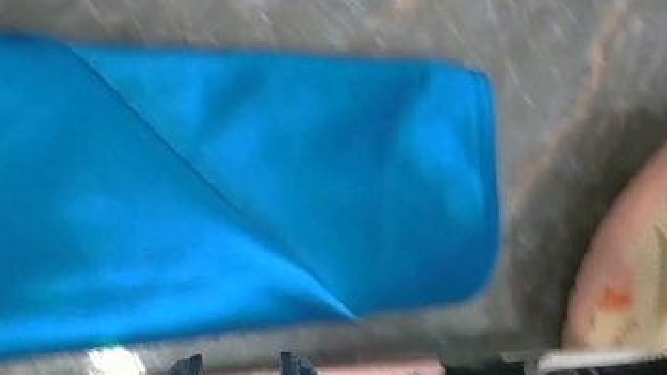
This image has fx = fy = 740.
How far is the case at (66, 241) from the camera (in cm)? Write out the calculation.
Actual size ≈ 8.3 cm
Edge pixels: (66, 46), (66, 349)
Apparent size = 349 − 46 = 303 px
Distance from the camera = focal length × actual size ÷ apparent size = 740 × 8.3 ÷ 303 = 20.3 cm
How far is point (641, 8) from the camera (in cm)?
33.3
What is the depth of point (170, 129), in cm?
21.9
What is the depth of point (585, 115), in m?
0.326
